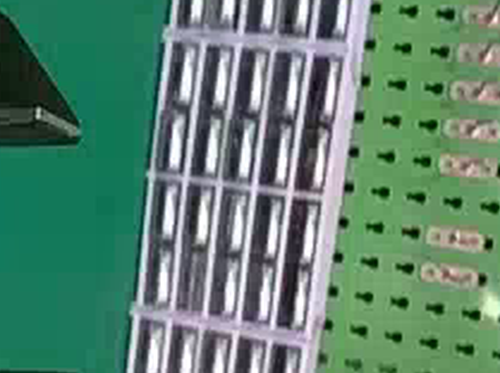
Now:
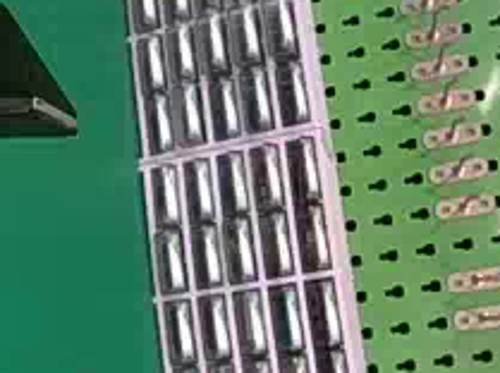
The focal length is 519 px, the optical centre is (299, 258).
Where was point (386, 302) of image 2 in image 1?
[364, 234]
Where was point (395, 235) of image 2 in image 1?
[393, 174]
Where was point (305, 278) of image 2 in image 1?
[295, 195]
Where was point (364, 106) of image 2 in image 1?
[405, 34]
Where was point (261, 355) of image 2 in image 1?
[235, 253]
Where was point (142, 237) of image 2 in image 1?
[149, 110]
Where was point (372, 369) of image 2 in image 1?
[332, 291]
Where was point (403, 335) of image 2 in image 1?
[370, 269]
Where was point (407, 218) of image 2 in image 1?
[409, 161]
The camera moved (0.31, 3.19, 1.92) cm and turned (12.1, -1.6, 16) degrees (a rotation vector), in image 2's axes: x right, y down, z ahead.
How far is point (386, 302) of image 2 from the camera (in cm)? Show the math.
Same point in image 1: (364, 234)
Lens distortion: small
Corrected for the turn = (364, 234) rotated by (-12.1, 1.6, -16) degrees = (385, 324)
Disparity in y = 324 - 302 = 22 px
Pixels from centre = 324 - 258 = 66 px
Depth = (focal length * move down - pixels from centre * move ahead) / disparity = (519 * 3.19 - 66 * 1.92) / 22 = (1655.61 - 126.72) / 22 = 1528.89 / 22 = 69.5 cm
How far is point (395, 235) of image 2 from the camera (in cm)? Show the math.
Same point in image 1: (393, 174)
Lens distortion: small
Corrected for the turn = (393, 174) rotated by (-12.1, 1.6, -16) degrees = (395, 258)
Disparity in y = 258 - 235 = 23 px
Pixels from centre = 258 - 258 = 0 px
Depth = (focal length * move down - pixels from centre * move ahead) / disparity = (519 * 3.19 - 0 * 1.92) / 23 = (1655.61 - 0) / 23 = 1655.61 / 23 = 72.0 cm
